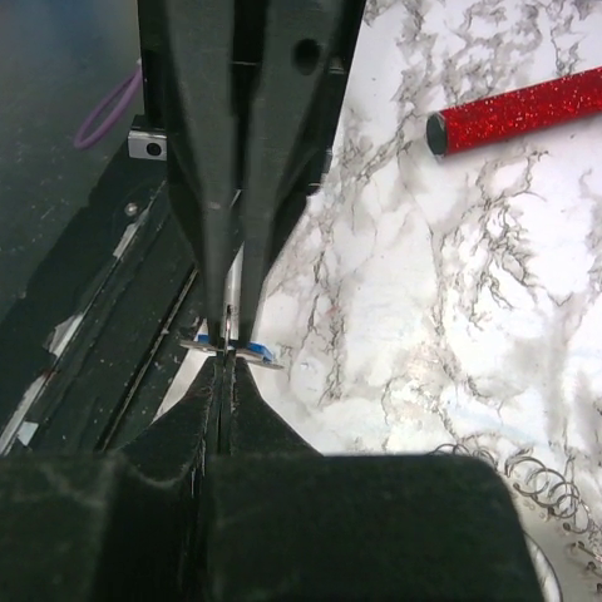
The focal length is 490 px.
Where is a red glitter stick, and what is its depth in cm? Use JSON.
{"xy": [538, 107], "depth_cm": 42.7}
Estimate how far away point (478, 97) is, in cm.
48.0
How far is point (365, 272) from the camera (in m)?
0.398
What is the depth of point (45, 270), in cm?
42.0
